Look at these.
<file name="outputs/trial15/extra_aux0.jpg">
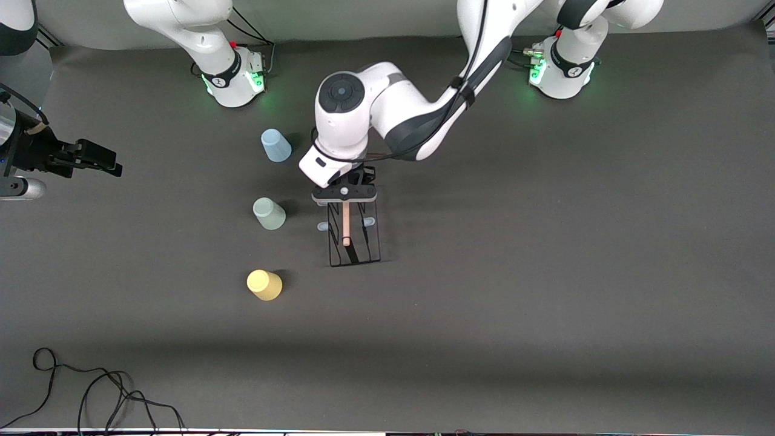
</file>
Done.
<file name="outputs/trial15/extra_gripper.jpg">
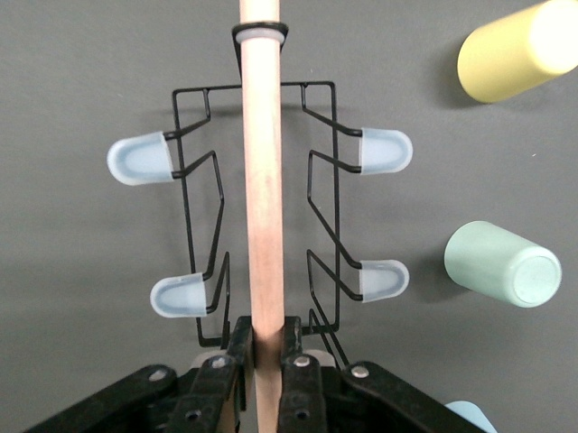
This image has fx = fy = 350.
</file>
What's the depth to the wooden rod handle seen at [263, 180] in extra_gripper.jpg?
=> 13.5 cm
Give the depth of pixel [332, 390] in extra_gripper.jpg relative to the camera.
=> 11.1 cm
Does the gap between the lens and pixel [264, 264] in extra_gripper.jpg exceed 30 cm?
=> no
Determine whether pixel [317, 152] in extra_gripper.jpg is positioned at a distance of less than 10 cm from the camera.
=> no
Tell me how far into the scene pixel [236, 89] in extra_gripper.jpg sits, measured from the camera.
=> 33.1 cm
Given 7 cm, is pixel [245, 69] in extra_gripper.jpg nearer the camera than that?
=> no
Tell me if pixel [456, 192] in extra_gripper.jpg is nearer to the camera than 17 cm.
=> no
